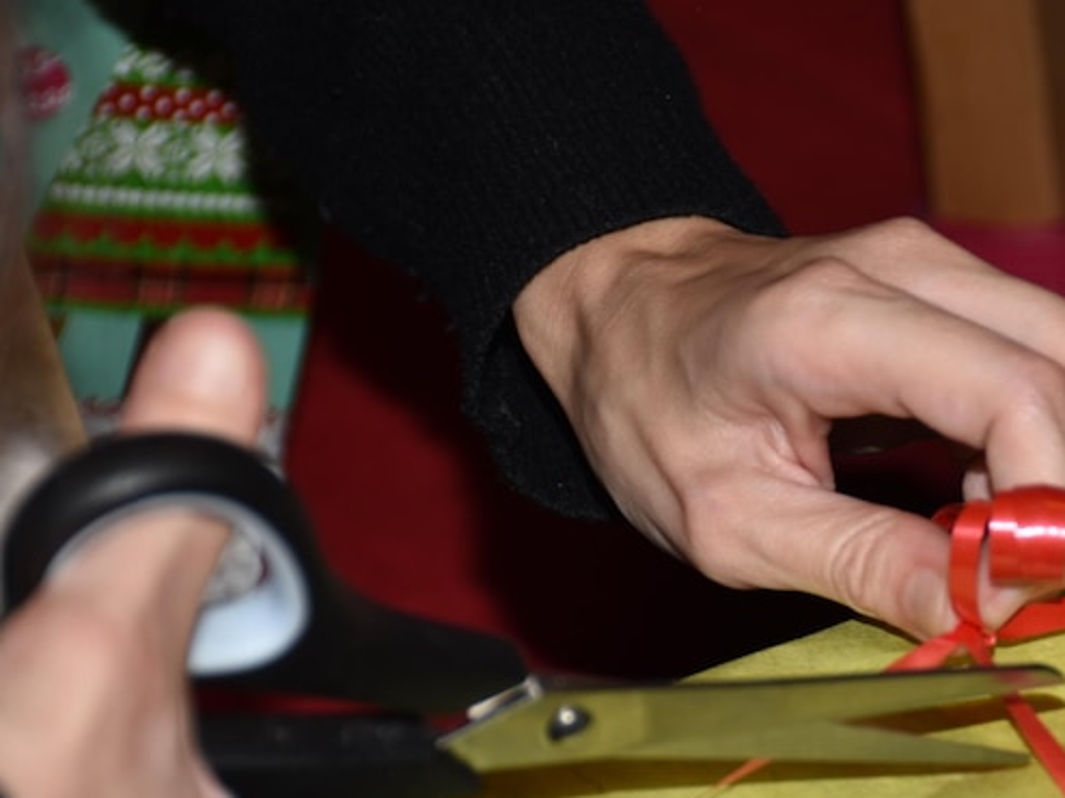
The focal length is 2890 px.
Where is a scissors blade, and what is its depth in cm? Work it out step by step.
Location: (734, 719)
Edge pixels: (445, 736), (1061, 680)
Size in the image = sqrt((1061 - 445)^2 + (736 - 680)^2) = 619 px
Real size: about 10.5 cm
Distance from the camera = focal length * real size / size in the image = 2890 * 10.5 / 619 = 49.0 cm
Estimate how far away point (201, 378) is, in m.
0.428
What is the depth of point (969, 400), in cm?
54.2
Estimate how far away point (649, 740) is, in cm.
49.0
